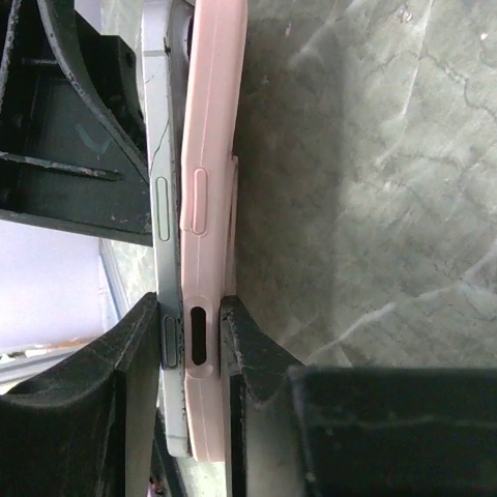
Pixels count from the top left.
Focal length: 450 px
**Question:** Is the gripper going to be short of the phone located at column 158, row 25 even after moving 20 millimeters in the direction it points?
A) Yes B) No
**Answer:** A

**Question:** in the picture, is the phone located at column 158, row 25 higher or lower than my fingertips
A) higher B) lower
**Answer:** A

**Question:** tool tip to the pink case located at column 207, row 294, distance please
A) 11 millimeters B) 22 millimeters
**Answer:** B

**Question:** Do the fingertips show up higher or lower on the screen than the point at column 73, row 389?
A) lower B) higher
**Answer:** B

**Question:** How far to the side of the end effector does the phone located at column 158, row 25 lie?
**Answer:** left 8 millimeters

